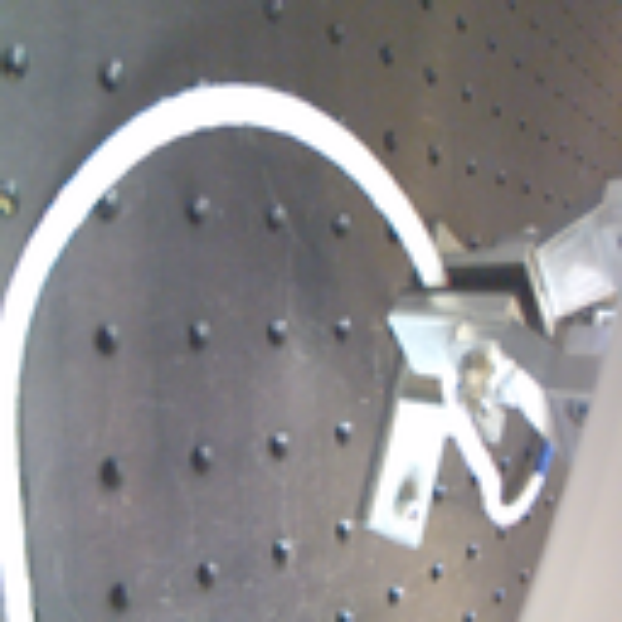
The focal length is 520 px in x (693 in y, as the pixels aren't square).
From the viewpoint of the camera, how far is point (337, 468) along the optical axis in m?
0.163

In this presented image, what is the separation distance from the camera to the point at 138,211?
0.413 feet

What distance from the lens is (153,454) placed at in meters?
0.127

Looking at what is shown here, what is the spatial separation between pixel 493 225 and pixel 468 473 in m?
0.082

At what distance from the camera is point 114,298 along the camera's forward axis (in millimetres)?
122

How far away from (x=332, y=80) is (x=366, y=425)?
0.287ft

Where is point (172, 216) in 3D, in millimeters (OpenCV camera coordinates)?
(-35, -19, 132)

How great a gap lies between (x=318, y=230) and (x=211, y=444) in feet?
0.195

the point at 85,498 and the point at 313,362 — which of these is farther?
the point at 313,362

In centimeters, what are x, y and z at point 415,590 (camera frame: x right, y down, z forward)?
(4.1, 7.9, 18.5)

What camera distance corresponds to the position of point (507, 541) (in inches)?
8.89

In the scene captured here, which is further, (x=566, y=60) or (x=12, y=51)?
(x=566, y=60)

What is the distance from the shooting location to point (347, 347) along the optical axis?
16.7 cm

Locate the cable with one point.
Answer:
(172, 123)

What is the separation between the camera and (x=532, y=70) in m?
0.252

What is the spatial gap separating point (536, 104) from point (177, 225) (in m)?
0.209

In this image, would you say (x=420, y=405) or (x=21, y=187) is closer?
(x=21, y=187)

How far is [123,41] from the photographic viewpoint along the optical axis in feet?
0.405
